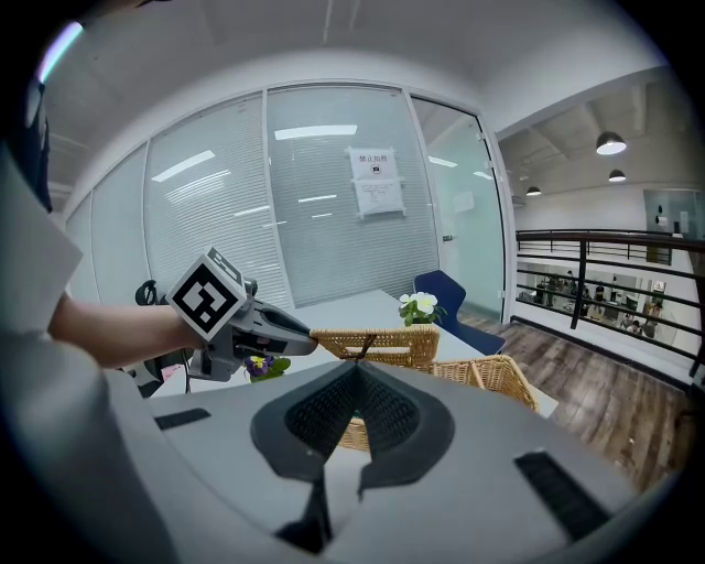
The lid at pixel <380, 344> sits 21 centimeters from the camera.
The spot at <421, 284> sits 99 centimeters from the camera.
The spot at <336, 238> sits 101 centimeters from the camera.
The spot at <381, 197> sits 102 centimeters from the camera.
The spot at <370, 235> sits 106 centimeters from the camera.
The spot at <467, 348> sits 38 centimeters from the camera.
